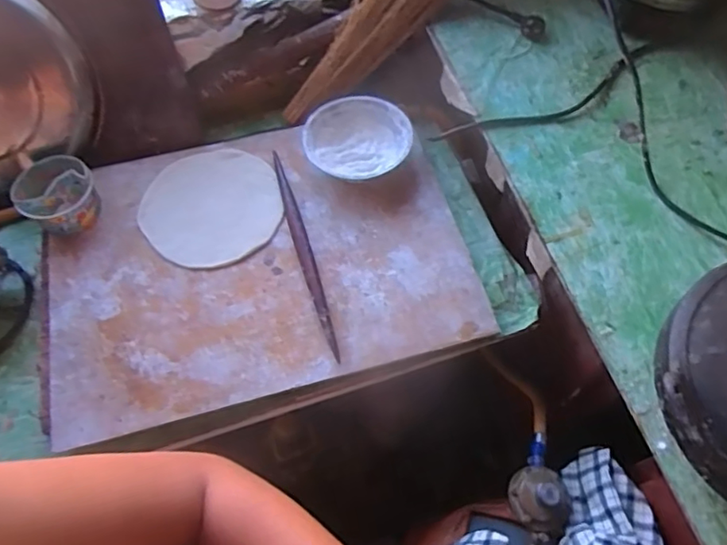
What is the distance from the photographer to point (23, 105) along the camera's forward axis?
2.923ft

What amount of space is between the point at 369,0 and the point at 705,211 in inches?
23.20

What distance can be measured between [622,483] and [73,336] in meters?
0.76

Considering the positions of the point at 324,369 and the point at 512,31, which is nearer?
the point at 324,369

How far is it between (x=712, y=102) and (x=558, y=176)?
0.892ft

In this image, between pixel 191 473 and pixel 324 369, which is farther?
pixel 324 369

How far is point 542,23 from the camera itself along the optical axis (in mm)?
877

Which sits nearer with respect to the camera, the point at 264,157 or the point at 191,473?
the point at 191,473

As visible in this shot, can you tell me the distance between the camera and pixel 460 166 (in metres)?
0.95

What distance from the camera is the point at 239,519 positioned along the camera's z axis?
35.0 centimetres

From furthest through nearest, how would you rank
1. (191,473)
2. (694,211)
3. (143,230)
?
1. (143,230)
2. (694,211)
3. (191,473)

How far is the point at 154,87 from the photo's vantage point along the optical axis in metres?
0.92

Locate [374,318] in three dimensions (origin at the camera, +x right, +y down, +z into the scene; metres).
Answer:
(0.016, 0.064, 0.791)

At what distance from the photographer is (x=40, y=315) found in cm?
82.9

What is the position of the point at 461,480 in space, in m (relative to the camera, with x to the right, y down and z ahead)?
(0.234, 0.496, 1.372)

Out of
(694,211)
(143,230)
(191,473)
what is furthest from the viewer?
(143,230)

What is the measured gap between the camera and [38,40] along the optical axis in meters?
0.86

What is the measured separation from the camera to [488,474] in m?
1.35

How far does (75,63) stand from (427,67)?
2.508ft

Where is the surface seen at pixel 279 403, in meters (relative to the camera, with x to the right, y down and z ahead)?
(-0.110, 0.172, 0.759)

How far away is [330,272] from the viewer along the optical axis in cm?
82.7

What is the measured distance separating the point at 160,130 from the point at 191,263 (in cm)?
25.5

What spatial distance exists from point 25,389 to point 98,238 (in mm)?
228
